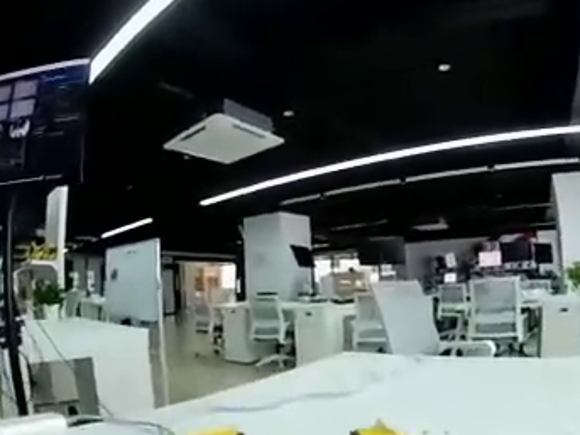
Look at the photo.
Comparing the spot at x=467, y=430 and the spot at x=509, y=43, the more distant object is the spot at x=509, y=43.
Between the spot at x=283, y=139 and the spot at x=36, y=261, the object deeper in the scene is the spot at x=283, y=139.
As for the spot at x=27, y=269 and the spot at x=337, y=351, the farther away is the spot at x=337, y=351.
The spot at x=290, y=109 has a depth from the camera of 3.37 metres.
